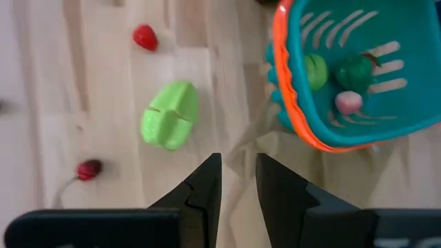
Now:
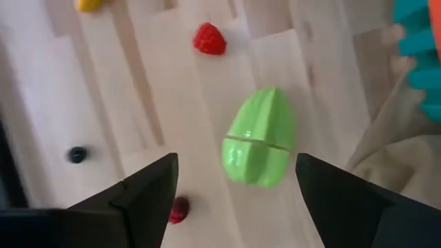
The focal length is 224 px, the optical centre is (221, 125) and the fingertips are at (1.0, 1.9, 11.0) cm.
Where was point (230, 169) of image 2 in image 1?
[146, 132]
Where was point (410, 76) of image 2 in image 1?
[272, 94]
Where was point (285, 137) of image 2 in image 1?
[191, 114]
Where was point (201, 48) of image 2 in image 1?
[138, 40]
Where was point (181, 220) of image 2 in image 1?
[90, 178]
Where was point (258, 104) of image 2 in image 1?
[175, 88]
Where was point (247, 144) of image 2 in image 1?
[162, 113]
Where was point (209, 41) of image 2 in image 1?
[146, 37]
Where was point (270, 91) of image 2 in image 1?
[185, 82]
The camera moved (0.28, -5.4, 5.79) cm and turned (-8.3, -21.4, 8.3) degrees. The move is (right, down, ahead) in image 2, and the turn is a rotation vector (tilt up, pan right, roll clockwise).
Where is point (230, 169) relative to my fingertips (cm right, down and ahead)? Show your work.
Match in image 1: (146, 132)
Lens distortion: small
Without the rotation = (146, 132) rotated by (8.3, 21.4, -8.3) degrees = (231, 104)
Disparity in y = 104 − 169 = -65 px
Pixels from centre = 104 − 125 = -21 px
Depth = (focal length × move down − pixels from centre × move ahead) / disparity = (224 × (-5.4) − (-21) × 5.79) / (-65) = (-1209.6 − (-121.59)) / (-65) = -1088.01 / (-65) = 16.7 cm
Right of the camera = (x − centre x) × depth / focal length = (230 − 221) × 16.7 / 224 = 0.7 cm
Down from the camera = (y − centre y) × depth / focal length = (169 − 125) × 16.7 / 224 = 3.3 cm
Offset = (right, down, depth) − fingertips = (0.7, 3.3, 16.7) − (1.0, 1.9, 11.0) = (-0.3, 1.4, 5.7) cm
Would closing now pinch that exact spot? no
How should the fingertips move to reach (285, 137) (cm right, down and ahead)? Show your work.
Match in image 1: (191, 114)
Lens distortion: small
Without the rotation = (191, 114) rotated by (8.3, 21.4, -8.3) degrees = (272, 79)
Disparity in y = 79 − 137 = -58 px
Pixels from centre = 79 − 125 = -46 px
Depth = (focal length × move down − pixels from centre × move ahead) / disparity = (224 × (-5.4) − (-46) × 5.79) / (-58) = (-1209.6 − (-266.34)) / (-58) = -943.26 / (-58) = 16.3 cm
Right of the camera = (x − centre x) × depth / focal length = (285 − 221) × 16.3 / 224 = 4.7 cm
Down from the camera = (y − centre y) × depth / focal length = (137 − 125) × 16.3 / 224 = 0.9 cm
Offset = (right, down, depth) − fingertips = (4.7, 0.9, 16.3) − (1.0, 1.9, 11.0) = (3.7, -1.0, 5.3) cm
Would closing now pinch that exact spot? no
